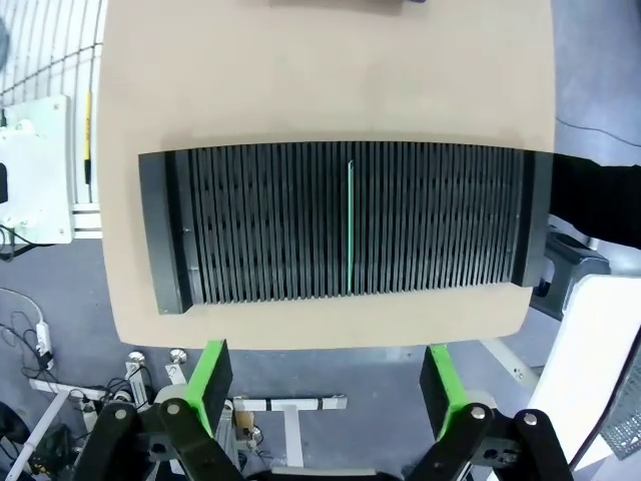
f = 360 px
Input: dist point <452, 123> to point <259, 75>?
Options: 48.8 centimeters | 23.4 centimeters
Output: 23.4 centimeters
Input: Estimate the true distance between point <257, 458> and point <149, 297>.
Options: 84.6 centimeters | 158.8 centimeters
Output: 158.8 centimeters
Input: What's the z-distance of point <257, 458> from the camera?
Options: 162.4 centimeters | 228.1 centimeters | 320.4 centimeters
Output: 162.4 centimeters
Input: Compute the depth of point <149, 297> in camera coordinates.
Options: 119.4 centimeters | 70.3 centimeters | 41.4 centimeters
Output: 41.4 centimeters
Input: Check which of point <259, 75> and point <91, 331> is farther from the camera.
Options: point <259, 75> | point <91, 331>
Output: point <91, 331>
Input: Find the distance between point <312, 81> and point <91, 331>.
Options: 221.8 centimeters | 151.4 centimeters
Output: 151.4 centimeters
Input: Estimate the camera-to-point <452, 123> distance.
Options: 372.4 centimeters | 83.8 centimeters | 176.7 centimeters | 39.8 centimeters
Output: 39.8 centimeters
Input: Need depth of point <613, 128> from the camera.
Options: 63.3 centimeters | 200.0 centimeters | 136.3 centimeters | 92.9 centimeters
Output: 136.3 centimeters
